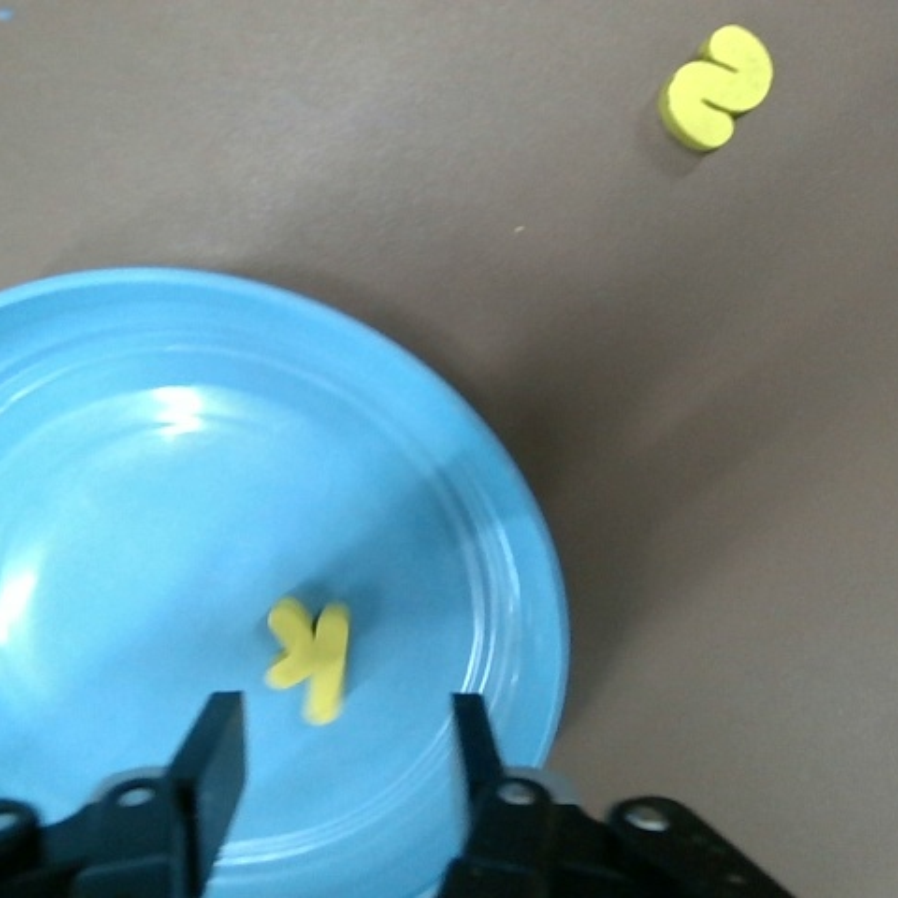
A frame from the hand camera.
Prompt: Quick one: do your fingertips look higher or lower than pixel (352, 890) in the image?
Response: higher

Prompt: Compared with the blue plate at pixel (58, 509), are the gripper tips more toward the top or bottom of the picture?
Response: bottom

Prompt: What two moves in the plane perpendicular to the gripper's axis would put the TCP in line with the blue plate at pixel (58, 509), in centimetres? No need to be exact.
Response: 8 cm to the left; 5 cm up

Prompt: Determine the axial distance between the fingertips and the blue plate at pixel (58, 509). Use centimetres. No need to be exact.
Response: 3 cm

